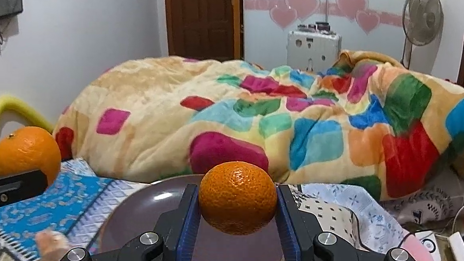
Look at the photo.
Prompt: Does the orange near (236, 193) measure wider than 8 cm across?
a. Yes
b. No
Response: b.

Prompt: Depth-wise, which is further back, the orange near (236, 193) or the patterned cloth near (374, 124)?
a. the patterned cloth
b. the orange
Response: a.

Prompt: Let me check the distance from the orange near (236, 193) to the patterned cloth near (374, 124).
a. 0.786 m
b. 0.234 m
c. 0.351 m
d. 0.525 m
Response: d.

